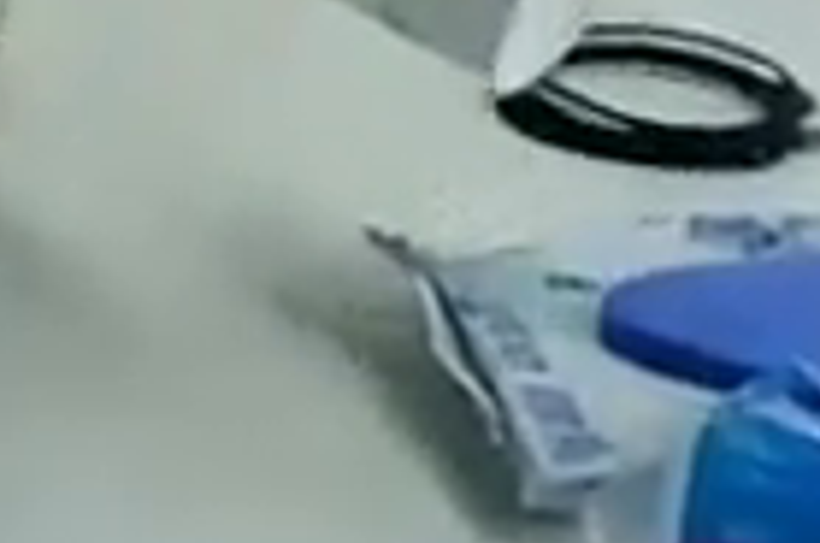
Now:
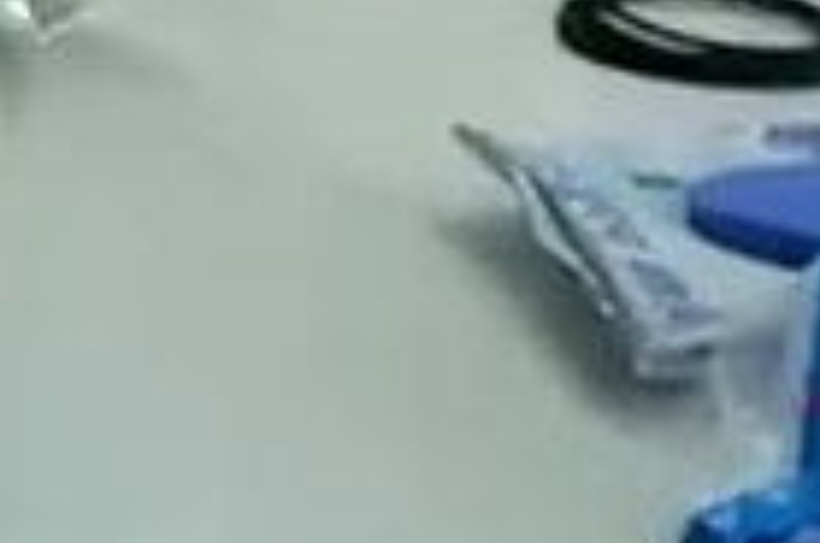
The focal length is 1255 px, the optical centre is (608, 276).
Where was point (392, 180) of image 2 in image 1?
[305, 270]
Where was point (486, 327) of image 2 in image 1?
[381, 440]
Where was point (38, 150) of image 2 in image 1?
out of view
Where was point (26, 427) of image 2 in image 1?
out of view
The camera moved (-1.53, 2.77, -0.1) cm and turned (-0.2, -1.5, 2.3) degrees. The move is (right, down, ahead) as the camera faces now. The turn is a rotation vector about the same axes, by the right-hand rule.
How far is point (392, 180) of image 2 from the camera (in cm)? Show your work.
Match in image 1: (305, 270)
Lens distortion: small
Without the rotation = (305, 270) rotated by (0.2, 1.5, -2.3) degrees = (339, 277)
Parallax in y = 277 - 180 = 97 px
Pixels from centre = 277 - 276 = 1 px
Depth = (focal length · move down - pixels from centre · move ahead) / parallax = (1255 · 2.77 - 1 · (-0.1)) / 97 = (3476.35 - (-0.1)) / 97 = 3476.45 / 97 = 35.8 cm
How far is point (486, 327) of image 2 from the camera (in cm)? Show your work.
Match in image 1: (381, 440)
Lens distortion: small
Without the rotation = (381, 440) rotated by (0.2, 1.5, -2.3) degrees = (421, 443)
Parallax in y = 443 - 327 = 116 px
Pixels from centre = 443 - 276 = 167 px
Depth = (focal length · move down - pixels from centre · move ahead) / parallax = (1255 · 2.77 - 167 · (-0.1)) / 116 = (3476.35 - (-16.7)) / 116 = 3493.05 / 116 = 30.1 cm
